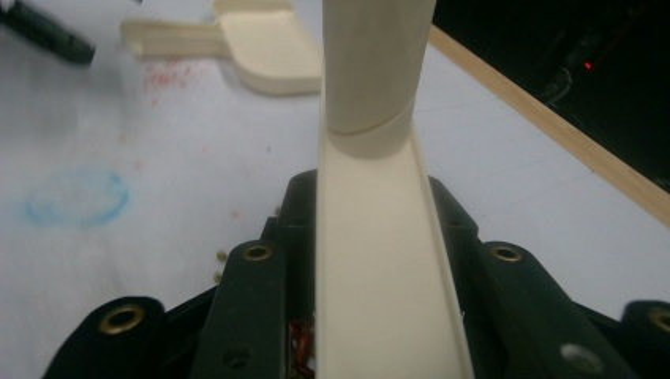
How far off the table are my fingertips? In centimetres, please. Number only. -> 8.4
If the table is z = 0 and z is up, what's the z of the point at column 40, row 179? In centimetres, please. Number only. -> 0.0
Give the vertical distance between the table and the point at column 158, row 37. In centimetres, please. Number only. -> 1.8
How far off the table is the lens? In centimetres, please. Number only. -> 16.7
